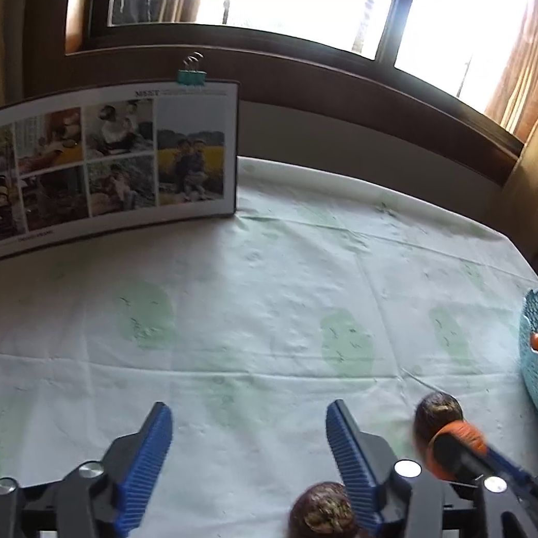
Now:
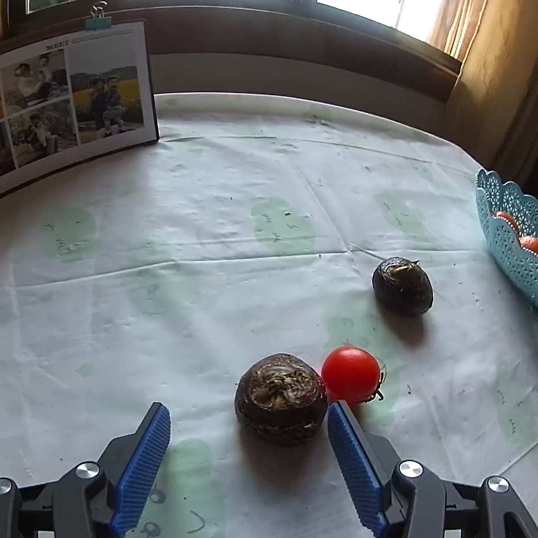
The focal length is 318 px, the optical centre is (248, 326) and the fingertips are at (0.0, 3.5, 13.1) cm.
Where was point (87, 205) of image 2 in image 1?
[163, 283]
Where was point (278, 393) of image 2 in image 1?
[327, 520]
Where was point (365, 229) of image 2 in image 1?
[417, 351]
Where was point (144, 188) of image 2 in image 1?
[220, 276]
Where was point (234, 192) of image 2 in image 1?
[306, 297]
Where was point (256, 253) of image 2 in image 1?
[321, 372]
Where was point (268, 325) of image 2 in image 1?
[323, 448]
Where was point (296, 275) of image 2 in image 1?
[352, 400]
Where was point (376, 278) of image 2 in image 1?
[419, 412]
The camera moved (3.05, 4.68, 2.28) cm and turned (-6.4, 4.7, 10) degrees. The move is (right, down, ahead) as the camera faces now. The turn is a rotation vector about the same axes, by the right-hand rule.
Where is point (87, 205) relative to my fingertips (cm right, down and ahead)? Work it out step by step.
Match in image 1: (163, 283)
Lens distortion: too large to triangulate
Depth by eye ≈ 20.9 cm
Right of the camera ≈ -12.4 cm
Down from the camera ≈ -9.3 cm
From the fingertips = (right, down, depth) - fingertips = (-12.4, -9.3, 20.9) - (0.0, 3.5, 13.1) = (-12.4, -12.8, 7.8) cm
Is that point where the fingertips would close? no
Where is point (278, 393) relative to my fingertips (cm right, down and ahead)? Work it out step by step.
Match in image 1: (327, 520)
Lens distortion: too large to triangulate
Depth by eye ≈ 12.0 cm
Right of the camera = (x - centre x) * depth / focal length = (278 - 248) * 12.0 / 318 = 1.1 cm
Down from the camera = (y - centre y) * depth / focal length = (393 - 326) * 12.0 / 318 = 2.5 cm
From the fingertips = (right, down, depth) - fingertips = (1.1, 2.5, 12.0) - (0.0, 3.5, 13.1) = (1.1, -1.0, -1.1) cm
Is that point where the fingertips would close? maybe
